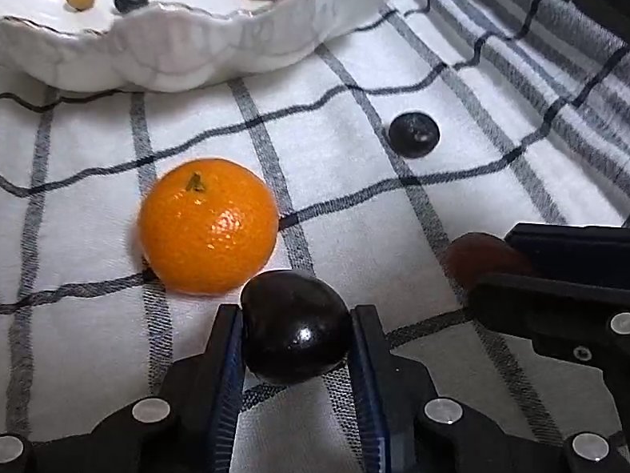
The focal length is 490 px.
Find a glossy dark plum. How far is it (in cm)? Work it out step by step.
Pixel: (296, 326)
Opposite edges: (295, 271), (297, 383)
Span in pixels = sqrt((297 - 295)^2 + (383 - 271)^2) = 112 px
Real span: about 2.8 cm
Depth = focal length * real span / span in pixels = 490 * 2.8 / 112 = 12.2 cm
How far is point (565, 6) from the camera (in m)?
0.242
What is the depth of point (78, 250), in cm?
17.9
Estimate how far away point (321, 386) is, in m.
0.146
